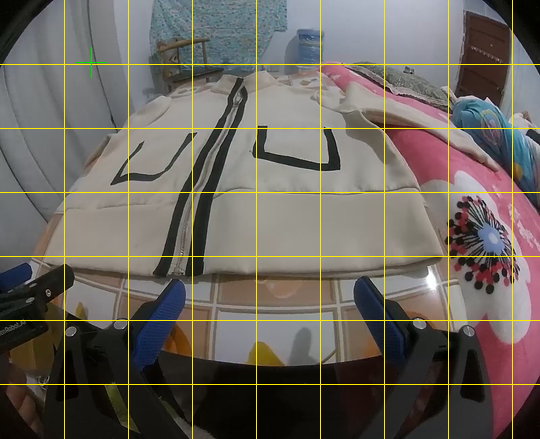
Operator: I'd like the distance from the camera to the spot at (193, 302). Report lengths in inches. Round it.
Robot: around 6 inches
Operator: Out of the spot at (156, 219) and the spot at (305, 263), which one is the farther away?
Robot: the spot at (156, 219)
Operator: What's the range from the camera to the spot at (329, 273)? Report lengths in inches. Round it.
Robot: around 6 inches
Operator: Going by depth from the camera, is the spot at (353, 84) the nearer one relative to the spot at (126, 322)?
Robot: no
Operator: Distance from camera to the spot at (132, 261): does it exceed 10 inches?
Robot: no
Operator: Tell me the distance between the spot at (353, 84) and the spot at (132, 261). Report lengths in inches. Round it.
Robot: around 21 inches
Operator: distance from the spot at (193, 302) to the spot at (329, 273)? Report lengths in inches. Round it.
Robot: around 5 inches
